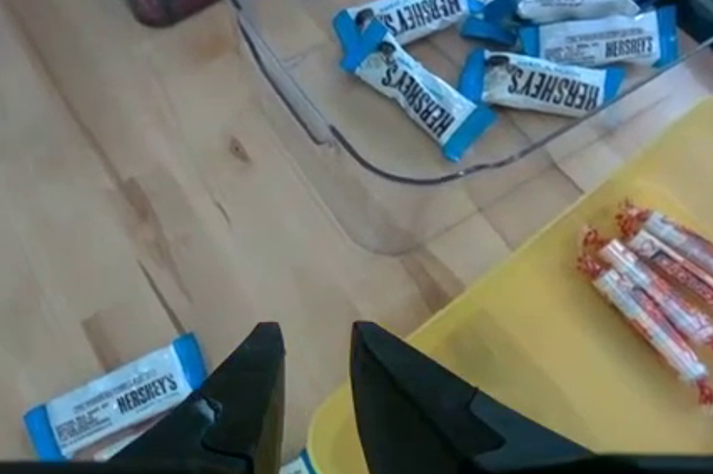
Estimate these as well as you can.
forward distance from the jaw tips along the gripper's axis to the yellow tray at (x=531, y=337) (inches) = 5.9
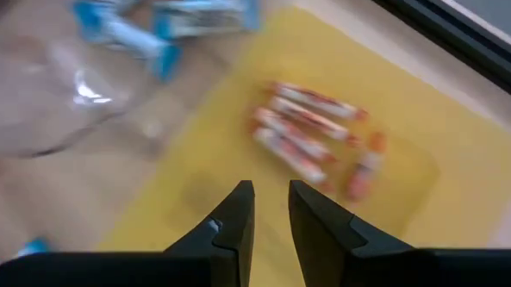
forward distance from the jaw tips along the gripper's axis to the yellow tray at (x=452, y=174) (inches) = 4.1
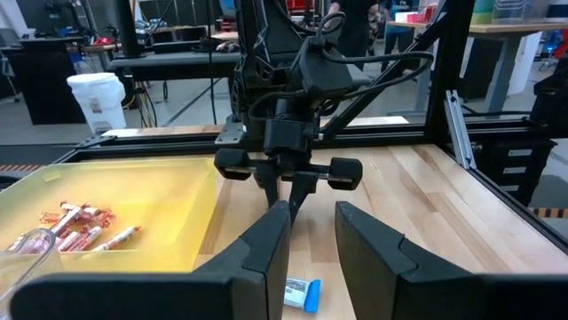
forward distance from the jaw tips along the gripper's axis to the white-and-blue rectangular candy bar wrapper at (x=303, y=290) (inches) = 4.6
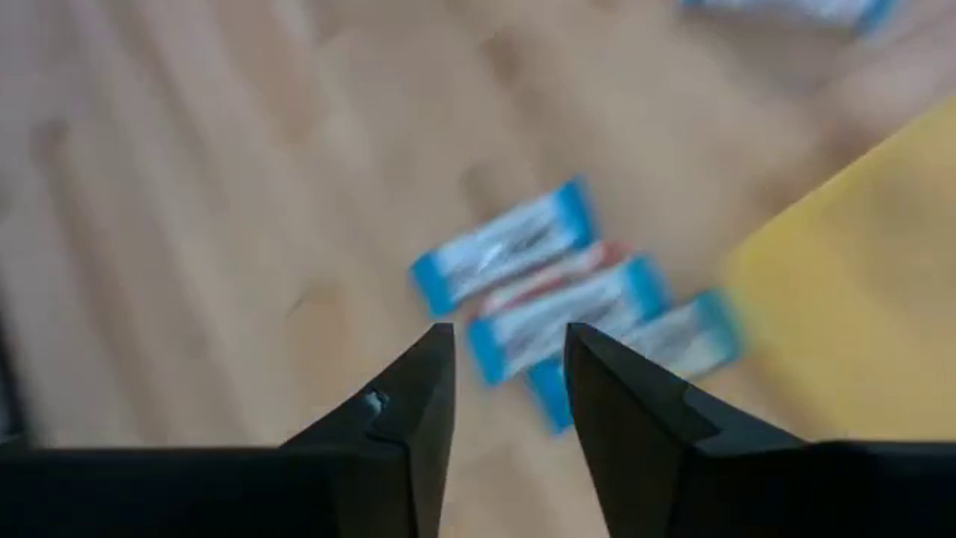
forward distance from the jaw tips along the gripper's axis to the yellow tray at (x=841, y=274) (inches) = 4.3
